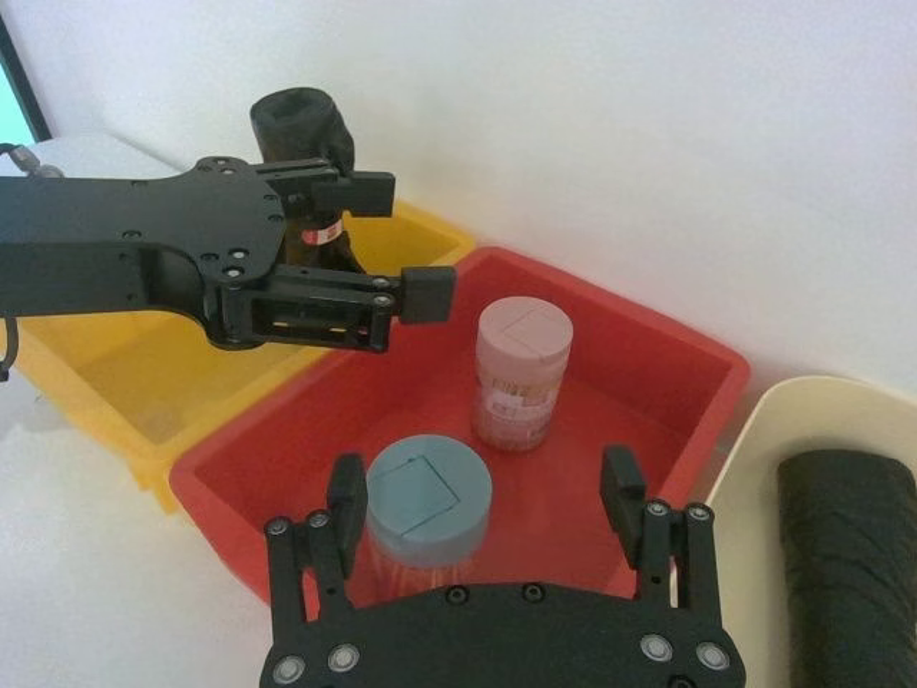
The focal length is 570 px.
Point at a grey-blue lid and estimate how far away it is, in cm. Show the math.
Position in the image: (431, 490)
Edge pixels: (429, 435), (429, 566)
Size in pixels = 566 - 435 = 131 px
True size: about 5.2 cm
Depth = focal length * true size / size in pixels = 570 * 5.2 / 131 = 22.6 cm
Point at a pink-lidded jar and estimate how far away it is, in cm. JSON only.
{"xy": [523, 330], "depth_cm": 29.4}
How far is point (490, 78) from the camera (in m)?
0.33
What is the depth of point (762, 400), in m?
0.27
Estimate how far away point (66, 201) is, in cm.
16.6
